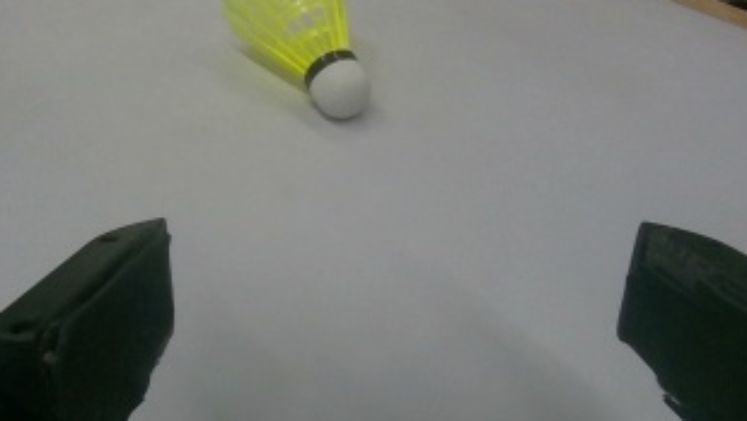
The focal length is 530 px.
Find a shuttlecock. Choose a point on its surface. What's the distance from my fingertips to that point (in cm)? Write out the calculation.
Where the fingertips would meet: pixel (384, 248), depth ≈ 11.2 cm
Shuttlecock: pixel (284, 6), depth ≈ 23.6 cm
Forward = object depth - fingertip depth = 23.6 - 11.2 = 12.4 cm
Right of the fingertips ≈ -3.5 cm
Down from the fingertips ≈ -10.1 cm
Total distance = √(forward² + right² + down²) = √(12.4² + (-3.5)² + (-10.1)²) = 16.4 cm
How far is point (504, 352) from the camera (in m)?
0.168
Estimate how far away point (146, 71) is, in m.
0.257
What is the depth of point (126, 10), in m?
0.296
